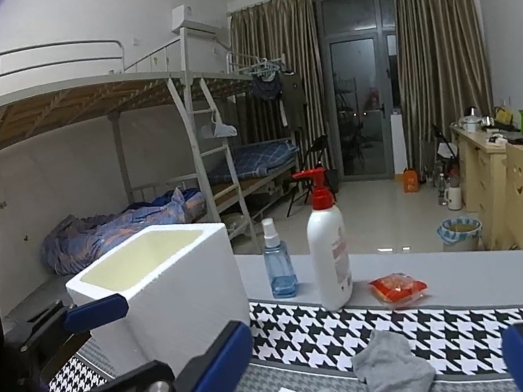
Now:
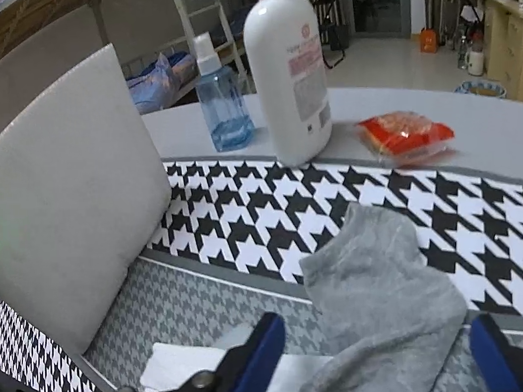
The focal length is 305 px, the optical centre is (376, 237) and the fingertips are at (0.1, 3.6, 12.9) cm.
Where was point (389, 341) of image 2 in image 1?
[399, 382]
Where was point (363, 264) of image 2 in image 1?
[382, 358]
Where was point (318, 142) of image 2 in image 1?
[346, 295]
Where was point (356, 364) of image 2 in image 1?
out of view
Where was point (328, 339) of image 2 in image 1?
[368, 391]
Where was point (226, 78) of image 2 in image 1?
[283, 251]
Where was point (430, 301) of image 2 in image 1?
[417, 371]
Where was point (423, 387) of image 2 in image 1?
out of view
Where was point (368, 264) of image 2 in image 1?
[385, 358]
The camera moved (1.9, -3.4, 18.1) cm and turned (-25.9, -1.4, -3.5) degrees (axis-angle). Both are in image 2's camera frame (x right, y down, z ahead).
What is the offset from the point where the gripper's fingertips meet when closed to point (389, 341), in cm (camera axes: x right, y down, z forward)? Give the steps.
Same point in image 1: (399, 382)
Lens distortion: too large to triangulate
Estimated depth ≈ 13.0 cm
Right of the camera ≈ 0.6 cm
Down from the camera ≈ 4.6 cm
Offset = (right, down, depth) − fingertips = (0.6, 4.6, 13.0) − (0.1, 3.6, 12.9) = (0.5, 1.0, 0.1) cm
Between the fingers? yes
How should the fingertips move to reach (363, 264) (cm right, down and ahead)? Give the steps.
Same point in image 1: (382, 358)
Lens distortion: too large to triangulate
Estimated depth ≈ 17.2 cm
Right of the camera = (x − centre x) × depth / focal length = (363 − 376) × 17.2 / 305 = -0.7 cm
Down from the camera = (y − centre y) × depth / focal length = (264 − 237) × 17.2 / 305 = 1.5 cm
Offset = (right, down, depth) − fingertips = (-0.7, 1.5, 17.2) − (0.1, 3.6, 12.9) = (-0.8, -2.1, 4.3) cm
Between the fingers? no
